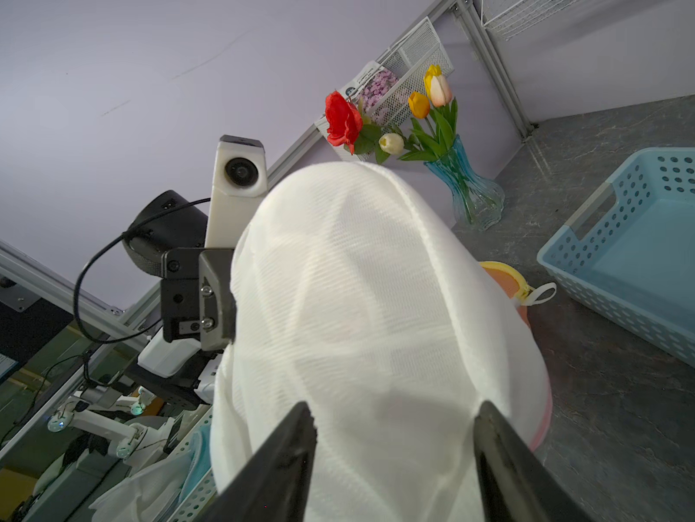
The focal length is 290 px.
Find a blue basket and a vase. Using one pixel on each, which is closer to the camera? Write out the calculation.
Blue basket: at (688, 263), depth ≈ 35.2 cm
Vase: at (476, 192), depth ≈ 63.6 cm
Compare the depths: 35.2 < 63.6
Closer to the camera: blue basket
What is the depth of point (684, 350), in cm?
27.6
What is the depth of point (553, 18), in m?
0.607
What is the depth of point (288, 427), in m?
0.083
